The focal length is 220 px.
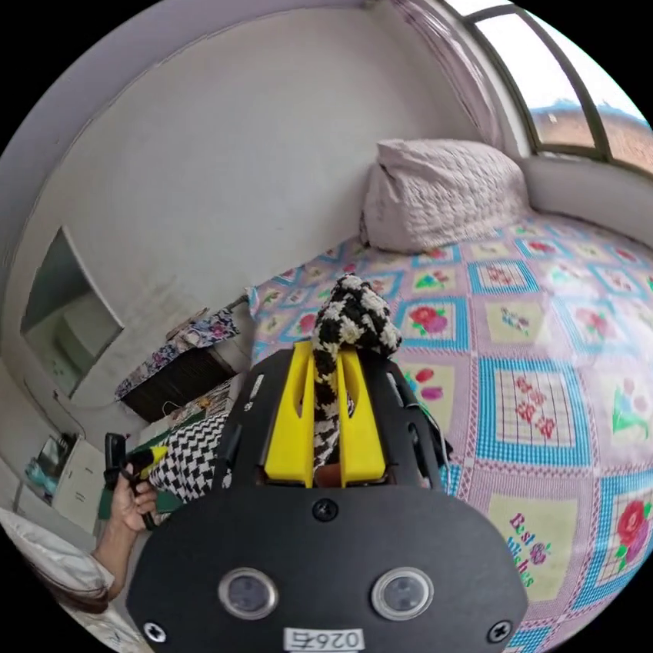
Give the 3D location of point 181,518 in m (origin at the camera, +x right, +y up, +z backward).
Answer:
(-0.040, -0.050, -0.035)

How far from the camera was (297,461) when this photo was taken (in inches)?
2.36

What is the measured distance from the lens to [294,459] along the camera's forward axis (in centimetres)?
6.1

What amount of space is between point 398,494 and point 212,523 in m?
0.049

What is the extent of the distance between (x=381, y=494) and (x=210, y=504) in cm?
4.6

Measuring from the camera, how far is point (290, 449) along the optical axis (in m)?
0.064

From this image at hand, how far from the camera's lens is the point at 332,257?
39.29 inches

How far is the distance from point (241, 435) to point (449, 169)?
0.980m

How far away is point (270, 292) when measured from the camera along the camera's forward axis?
1.007 meters

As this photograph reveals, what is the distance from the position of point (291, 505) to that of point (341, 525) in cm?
1.3

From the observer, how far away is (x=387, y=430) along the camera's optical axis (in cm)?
6.8

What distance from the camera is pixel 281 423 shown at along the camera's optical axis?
0.072 meters

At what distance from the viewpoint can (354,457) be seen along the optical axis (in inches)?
2.40

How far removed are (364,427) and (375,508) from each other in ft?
0.102

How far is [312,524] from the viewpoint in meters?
0.038

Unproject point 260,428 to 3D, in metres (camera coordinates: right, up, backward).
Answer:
(-0.024, -0.036, -0.070)

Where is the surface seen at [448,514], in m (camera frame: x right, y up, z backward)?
(0.031, -0.047, -0.036)
